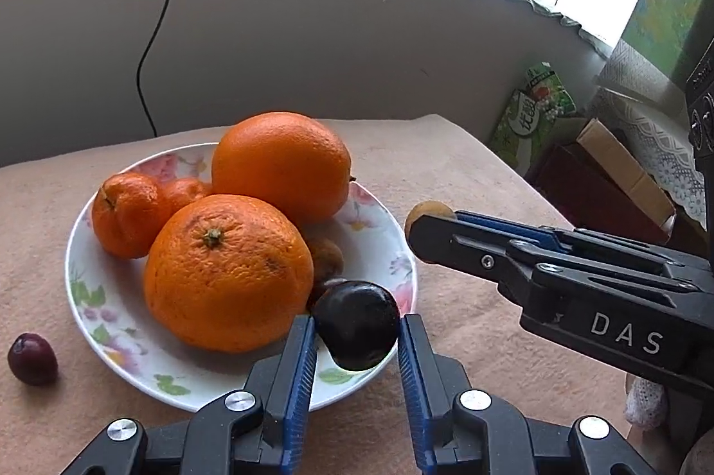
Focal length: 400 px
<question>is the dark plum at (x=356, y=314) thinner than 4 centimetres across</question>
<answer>yep</answer>
